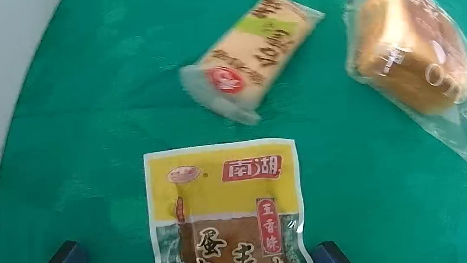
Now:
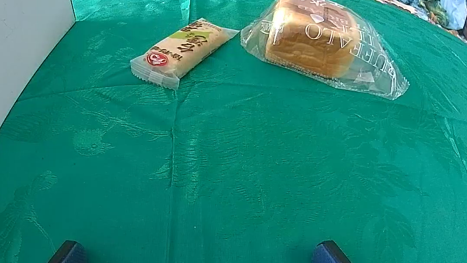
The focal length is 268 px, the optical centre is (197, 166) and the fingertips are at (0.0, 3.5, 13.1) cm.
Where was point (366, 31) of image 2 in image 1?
out of view
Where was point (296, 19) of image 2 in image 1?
[417, 46]
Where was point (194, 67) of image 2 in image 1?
[273, 85]
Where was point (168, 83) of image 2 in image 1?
[241, 118]
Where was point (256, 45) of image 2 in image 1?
[350, 51]
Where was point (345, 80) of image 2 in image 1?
[435, 122]
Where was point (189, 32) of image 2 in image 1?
[266, 21]
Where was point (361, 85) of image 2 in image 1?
[451, 140]
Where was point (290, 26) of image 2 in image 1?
[410, 57]
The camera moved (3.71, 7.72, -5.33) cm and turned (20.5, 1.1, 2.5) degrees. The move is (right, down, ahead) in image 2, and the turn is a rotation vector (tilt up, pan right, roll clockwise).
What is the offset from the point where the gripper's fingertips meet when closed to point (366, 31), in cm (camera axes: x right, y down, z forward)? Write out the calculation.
Match in image 1: out of view, so can't triangulate
Depth by eye: about 15.9 cm
Right of the camera: about 13.2 cm
Down from the camera: about -10.5 cm
Offset = (right, down, depth) - fingertips = (13.2, -10.5, 15.9) - (0.0, 3.5, 13.1) = (13.2, -14.0, 2.8) cm
Is that point where the fingertips would close? no
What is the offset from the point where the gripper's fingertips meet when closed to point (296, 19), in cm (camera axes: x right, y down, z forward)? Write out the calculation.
Match in image 1: (417, 46)
Lens distortion: large, but it mostly cancels out here
With the camera's turn undone = (417, 46) rotated by (-20.5, -1.1, -2.5) degrees = (386, 142)
Disparity in y = 142 - 19 = 123 px
Pixels from centre = 142 - 166 = -24 px
Depth = (focal length * move down - pixels from centre * move ahead) / disparity = (268 * 7.72 - (-24) * (-5.33)) / 123 = (2068.96 - 127.92) / 123 = 1941.04 / 123 = 15.8 cm
Right of the camera: about 6.9 cm
Down from the camera: about -10.3 cm
Offset = (right, down, depth) - fingertips = (6.9, -10.3, 15.8) - (0.0, 3.5, 13.1) = (6.9, -13.8, 2.7) cm
Is that point where the fingertips would close? no
